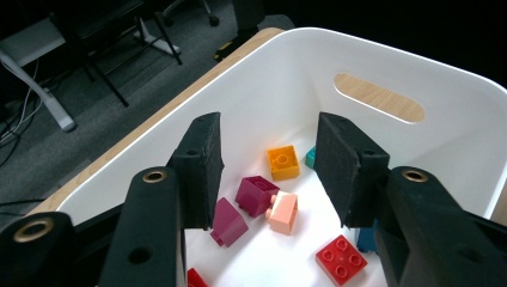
Someone faces the lens and wants the red brick at <341, 258>. Starting from the maroon brick at <256, 195>, which way should they reach, their right or left?
Left
Would pushing the red brick at <341, 258> to the right, as seen from the camera, move it toward the maroon brick at <256, 195>?
No
